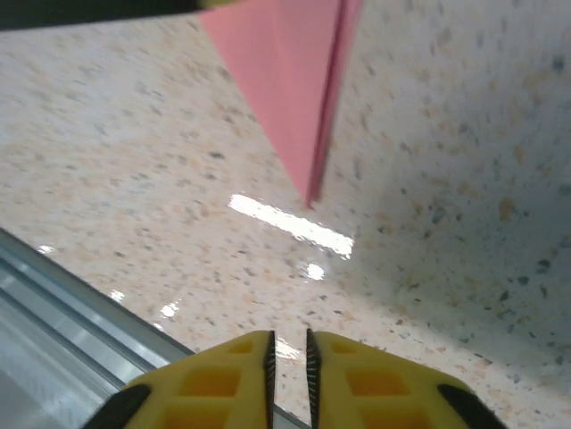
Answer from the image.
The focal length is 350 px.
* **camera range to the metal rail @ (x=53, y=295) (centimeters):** 22
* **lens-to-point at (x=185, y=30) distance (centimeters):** 12
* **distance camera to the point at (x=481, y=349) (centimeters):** 10
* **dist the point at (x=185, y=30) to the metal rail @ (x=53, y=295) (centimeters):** 19
